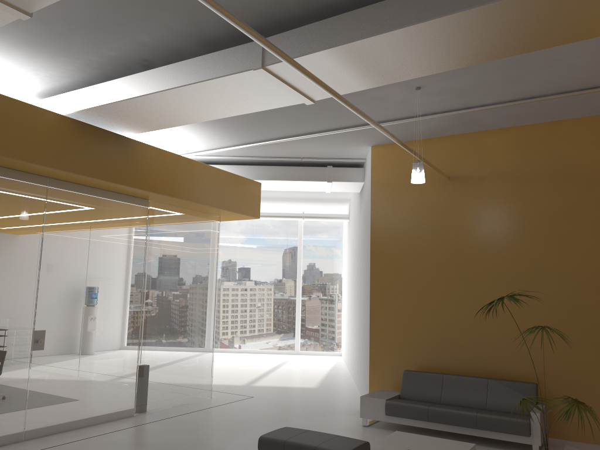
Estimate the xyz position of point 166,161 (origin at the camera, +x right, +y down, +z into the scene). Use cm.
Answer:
(-203, -97, 790)

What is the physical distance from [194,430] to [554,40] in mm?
6232

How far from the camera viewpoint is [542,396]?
7.27m

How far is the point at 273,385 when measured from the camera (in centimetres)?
1072

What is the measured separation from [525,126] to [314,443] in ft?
18.4

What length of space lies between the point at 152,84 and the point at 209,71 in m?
0.84

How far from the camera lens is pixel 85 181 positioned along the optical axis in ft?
22.9

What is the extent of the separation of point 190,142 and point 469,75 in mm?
5028

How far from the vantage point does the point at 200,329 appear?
9.08 metres

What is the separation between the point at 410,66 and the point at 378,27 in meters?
0.72

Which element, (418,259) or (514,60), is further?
(418,259)

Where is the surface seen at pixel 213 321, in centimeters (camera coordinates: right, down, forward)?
(-156, 174, 938)

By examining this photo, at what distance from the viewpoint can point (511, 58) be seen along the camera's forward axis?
5735mm

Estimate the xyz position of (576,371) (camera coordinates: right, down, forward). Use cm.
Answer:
(378, 200, 709)

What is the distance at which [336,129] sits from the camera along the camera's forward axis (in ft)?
27.3

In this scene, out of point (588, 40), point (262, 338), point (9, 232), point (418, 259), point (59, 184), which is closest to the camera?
point (588, 40)

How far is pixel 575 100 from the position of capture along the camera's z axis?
6.87 metres

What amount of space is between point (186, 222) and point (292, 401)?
3.65m

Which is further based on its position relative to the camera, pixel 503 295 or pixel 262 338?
pixel 262 338

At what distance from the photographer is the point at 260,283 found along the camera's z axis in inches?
667

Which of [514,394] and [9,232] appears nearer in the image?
[9,232]

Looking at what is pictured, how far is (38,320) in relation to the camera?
6.57m

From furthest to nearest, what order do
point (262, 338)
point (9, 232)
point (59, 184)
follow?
1. point (262, 338)
2. point (59, 184)
3. point (9, 232)
